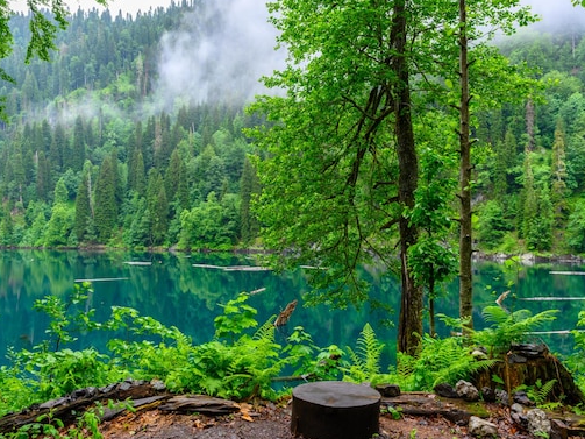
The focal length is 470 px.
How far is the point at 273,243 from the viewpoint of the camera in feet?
34.3

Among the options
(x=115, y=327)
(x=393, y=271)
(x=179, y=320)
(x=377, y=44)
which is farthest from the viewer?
(x=179, y=320)

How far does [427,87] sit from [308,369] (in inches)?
259

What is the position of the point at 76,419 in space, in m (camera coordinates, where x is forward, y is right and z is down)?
(4.46, -2.13, 1.97)

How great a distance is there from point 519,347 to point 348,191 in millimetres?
5542

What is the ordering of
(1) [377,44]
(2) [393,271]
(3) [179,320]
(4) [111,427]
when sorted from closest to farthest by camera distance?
1. (4) [111,427]
2. (1) [377,44]
3. (2) [393,271]
4. (3) [179,320]

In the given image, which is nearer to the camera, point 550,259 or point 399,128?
point 399,128

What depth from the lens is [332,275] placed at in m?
10.6

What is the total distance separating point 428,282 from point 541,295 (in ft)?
106

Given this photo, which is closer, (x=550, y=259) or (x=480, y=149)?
(x=480, y=149)

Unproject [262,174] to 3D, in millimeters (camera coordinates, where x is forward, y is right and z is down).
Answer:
(10641, -699, -1040)

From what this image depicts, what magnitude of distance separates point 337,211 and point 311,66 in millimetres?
3037

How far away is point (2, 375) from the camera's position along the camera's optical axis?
7.45 meters

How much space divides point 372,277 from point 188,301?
18693 millimetres

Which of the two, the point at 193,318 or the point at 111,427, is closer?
the point at 111,427

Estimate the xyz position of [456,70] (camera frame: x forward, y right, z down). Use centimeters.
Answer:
(848, 291, -265)

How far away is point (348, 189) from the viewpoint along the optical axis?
1012 centimetres

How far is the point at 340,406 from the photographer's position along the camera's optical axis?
382 centimetres

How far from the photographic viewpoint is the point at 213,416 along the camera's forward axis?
4331mm

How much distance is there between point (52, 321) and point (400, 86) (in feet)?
23.8

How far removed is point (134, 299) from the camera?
1367 inches

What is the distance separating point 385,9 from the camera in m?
8.16

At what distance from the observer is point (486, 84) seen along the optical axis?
8717 mm
